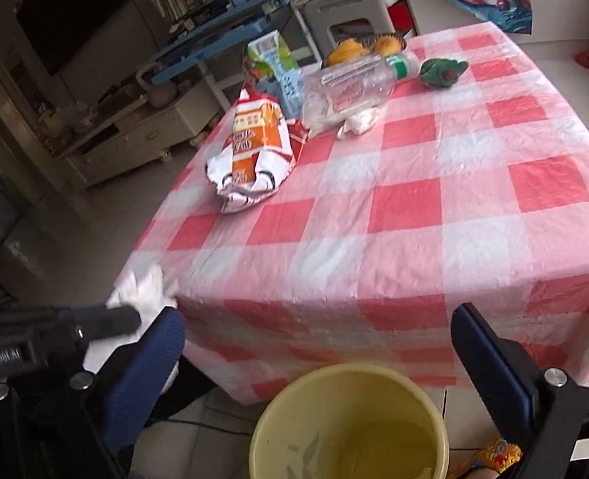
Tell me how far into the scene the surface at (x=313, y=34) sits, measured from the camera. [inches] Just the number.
48.0
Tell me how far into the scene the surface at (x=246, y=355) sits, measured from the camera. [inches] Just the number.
15.6
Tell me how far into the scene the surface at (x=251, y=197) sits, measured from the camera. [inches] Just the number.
13.0
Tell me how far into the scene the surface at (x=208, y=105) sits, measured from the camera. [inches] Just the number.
65.9
